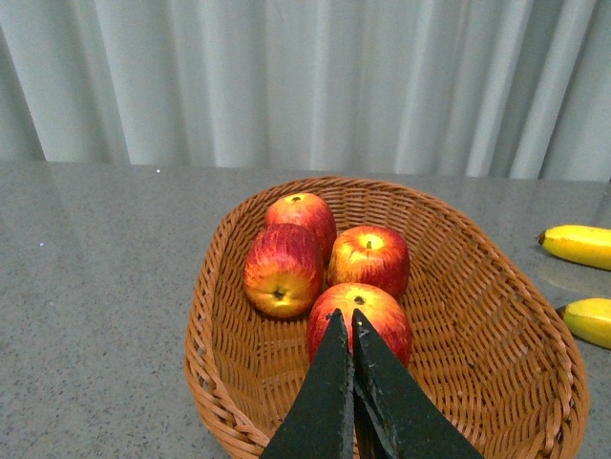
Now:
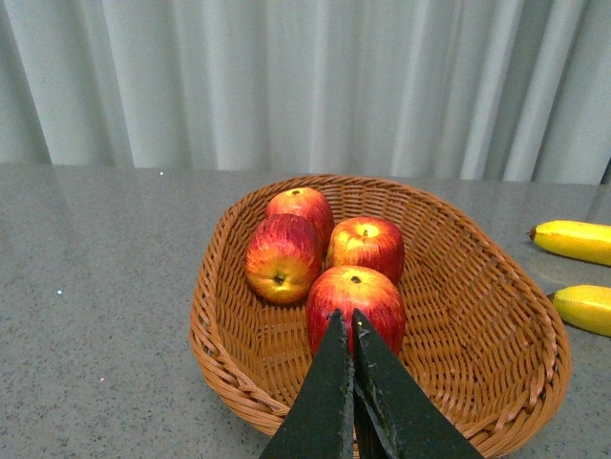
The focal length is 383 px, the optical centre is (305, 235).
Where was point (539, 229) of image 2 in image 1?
[549, 234]
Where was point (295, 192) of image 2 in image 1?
[295, 199]
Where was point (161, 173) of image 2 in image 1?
[158, 171]
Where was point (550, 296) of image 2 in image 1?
[561, 311]
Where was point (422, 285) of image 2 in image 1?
[427, 296]
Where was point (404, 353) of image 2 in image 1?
[409, 373]
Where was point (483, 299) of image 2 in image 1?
[492, 316]
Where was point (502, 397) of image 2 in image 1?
[514, 428]
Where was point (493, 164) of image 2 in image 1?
[499, 161]
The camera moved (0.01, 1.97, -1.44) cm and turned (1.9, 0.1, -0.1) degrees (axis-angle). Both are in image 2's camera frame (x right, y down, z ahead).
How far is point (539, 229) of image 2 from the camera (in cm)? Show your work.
Same point in image 1: (549, 234)
Lens distortion: small
With the camera's turn undone = (549, 234) rotated by (-1.9, -0.1, 0.1) degrees = (548, 247)
Shift in y = 247 − 229 = 18 px
Pixels from centre = 247 − 235 = 12 px
Depth = (focal length × move down − pixels from centre × move ahead) ÷ shift = (383 × 1.97 − 12 × (-1.44)) ÷ 18 = (754.51 − (-17.28)) ÷ 18 = 771.79 ÷ 18 = 42.9 cm
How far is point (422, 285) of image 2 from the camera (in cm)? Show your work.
Same point in image 1: (427, 296)
Lens distortion: small
With the camera's turn undone = (427, 296) rotated by (-1.9, -0.1, 0.1) degrees = (427, 309)
Shift in y = 309 − 285 = 24 px
Pixels from centre = 309 − 235 = 74 px
Depth = (focal length × move down − pixels from centre × move ahead) ÷ shift = (383 × 1.97 − 74 × (-1.44)) ÷ 24 = (754.51 − (-106.56)) ÷ 24 = 861.07 ÷ 24 = 35.9 cm
